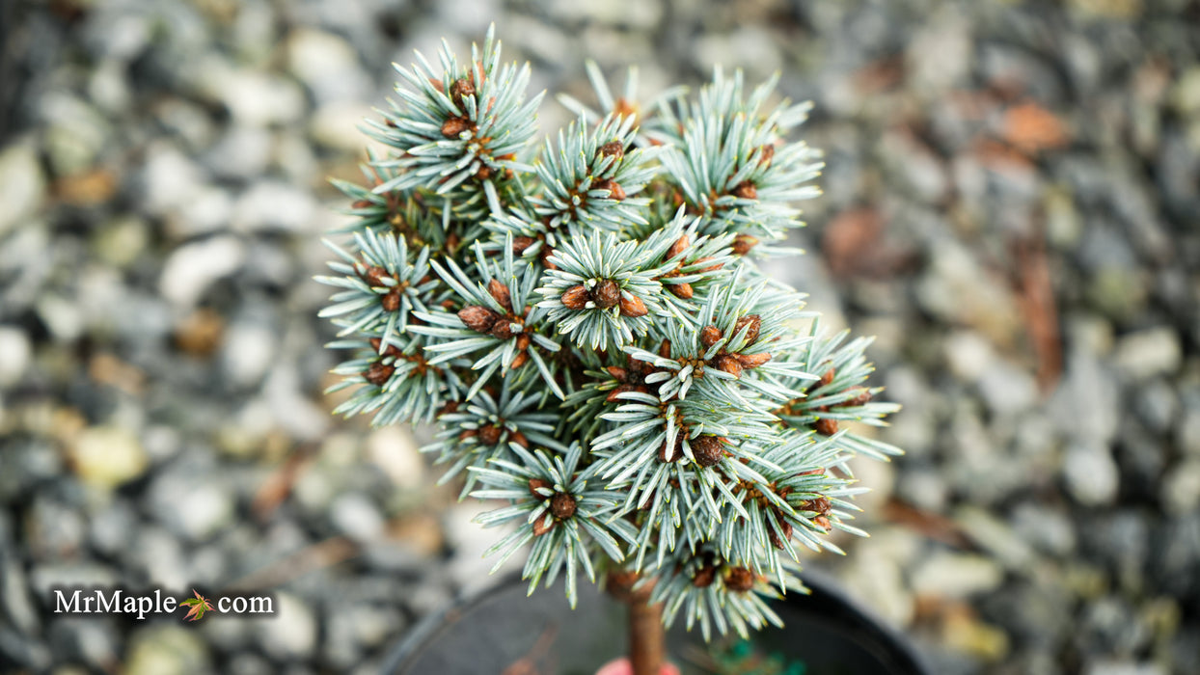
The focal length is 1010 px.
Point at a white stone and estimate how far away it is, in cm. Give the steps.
Position in the image: (957, 576)
Edge pixels: (913, 578), (1003, 572)
Size in pixels = √((1003 − 913)² + (578 − 572)²) = 90 px
Actual size ≈ 3.2 cm
Distance from the camera = focal length × actual size ÷ size in pixels = 1010 × 3.2 ÷ 90 = 35.9 cm
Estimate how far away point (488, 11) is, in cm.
43.8
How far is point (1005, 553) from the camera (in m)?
0.356
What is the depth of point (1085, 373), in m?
0.385
